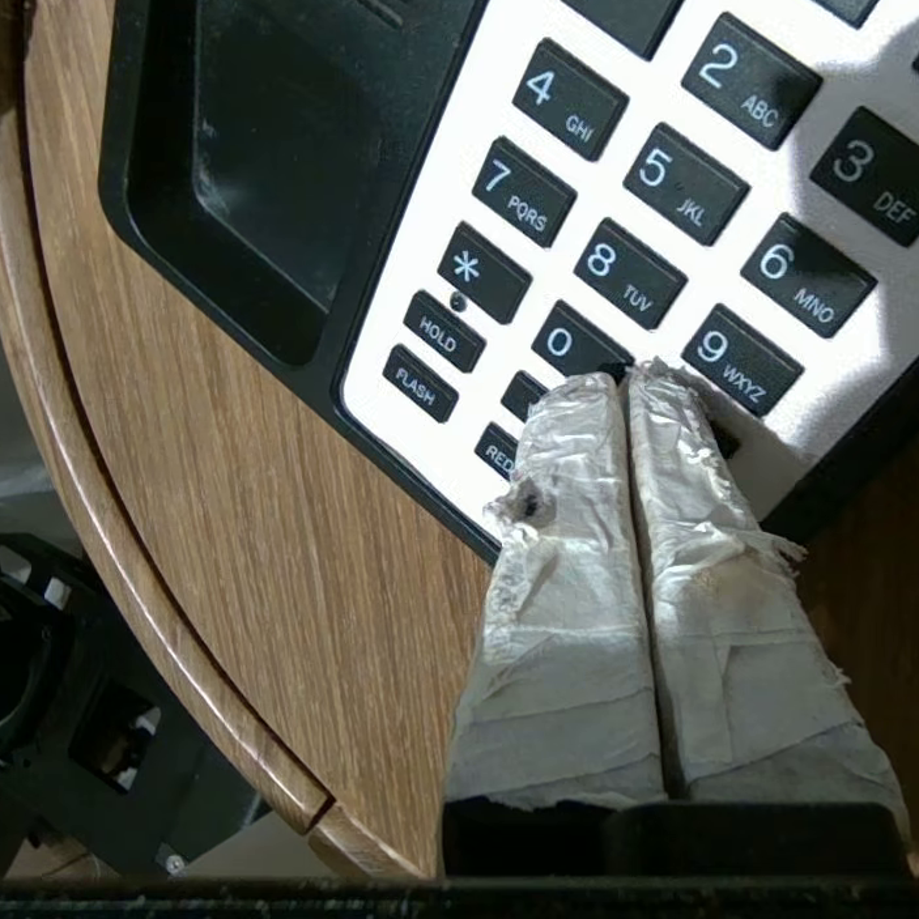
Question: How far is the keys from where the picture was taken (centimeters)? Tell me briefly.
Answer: Roughly 11.1 cm.

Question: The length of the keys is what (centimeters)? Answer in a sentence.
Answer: That's around 1.5 cm.

